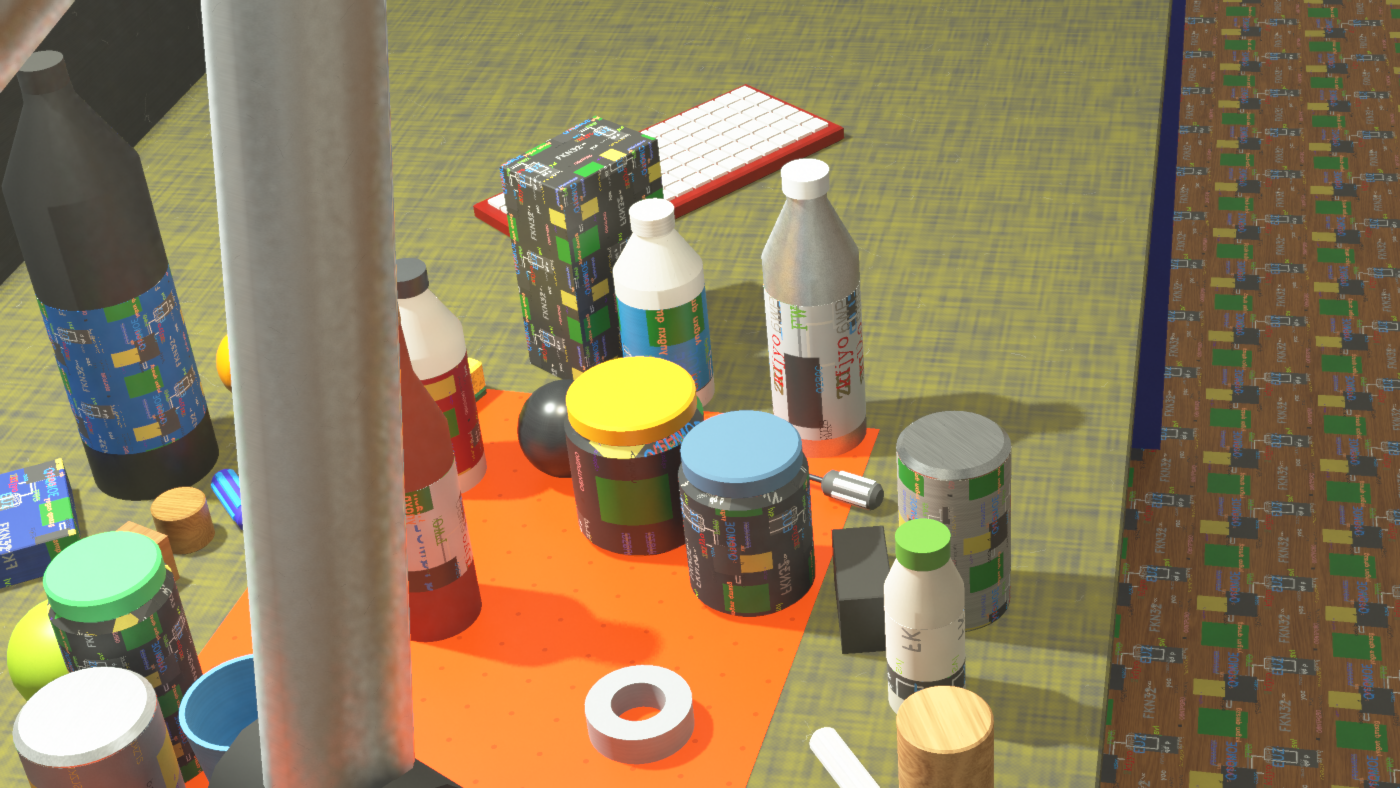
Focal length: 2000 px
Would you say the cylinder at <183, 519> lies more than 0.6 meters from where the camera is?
yes

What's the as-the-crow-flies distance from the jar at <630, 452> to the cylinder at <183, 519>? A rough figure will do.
about 0.3 meters

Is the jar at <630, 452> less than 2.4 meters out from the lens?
yes

